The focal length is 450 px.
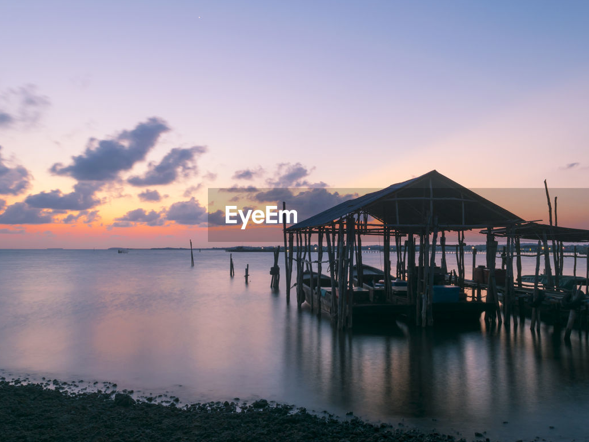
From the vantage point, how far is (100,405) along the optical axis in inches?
358

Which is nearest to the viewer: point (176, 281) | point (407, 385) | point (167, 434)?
point (167, 434)

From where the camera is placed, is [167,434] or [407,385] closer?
[167,434]

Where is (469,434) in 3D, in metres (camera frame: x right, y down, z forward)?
(2.94, 3.58, 7.49)

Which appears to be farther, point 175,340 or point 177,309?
point 177,309

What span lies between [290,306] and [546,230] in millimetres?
13939

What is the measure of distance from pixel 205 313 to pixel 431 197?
14.0 metres

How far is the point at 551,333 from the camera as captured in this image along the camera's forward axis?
634 inches

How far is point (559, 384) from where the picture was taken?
1014 centimetres

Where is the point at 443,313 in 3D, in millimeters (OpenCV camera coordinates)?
(5784, 3570, 17287)

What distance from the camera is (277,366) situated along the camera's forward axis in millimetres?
12926

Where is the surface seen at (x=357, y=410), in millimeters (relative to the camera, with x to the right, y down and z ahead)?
(1239, 3674, 8779)

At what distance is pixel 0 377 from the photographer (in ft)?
40.2

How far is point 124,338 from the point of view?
57.1ft

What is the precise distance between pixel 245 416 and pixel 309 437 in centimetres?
164

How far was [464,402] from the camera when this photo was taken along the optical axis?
359 inches

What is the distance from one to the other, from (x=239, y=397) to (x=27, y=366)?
7.26 meters

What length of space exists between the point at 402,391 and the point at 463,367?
9.47ft

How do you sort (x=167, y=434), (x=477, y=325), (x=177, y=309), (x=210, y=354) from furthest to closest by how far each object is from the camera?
(x=177, y=309) → (x=477, y=325) → (x=210, y=354) → (x=167, y=434)

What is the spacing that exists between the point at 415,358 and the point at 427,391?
2944 millimetres

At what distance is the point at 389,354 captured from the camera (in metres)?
13.3

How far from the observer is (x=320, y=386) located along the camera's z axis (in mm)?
10550

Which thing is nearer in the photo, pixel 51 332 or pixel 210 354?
pixel 210 354
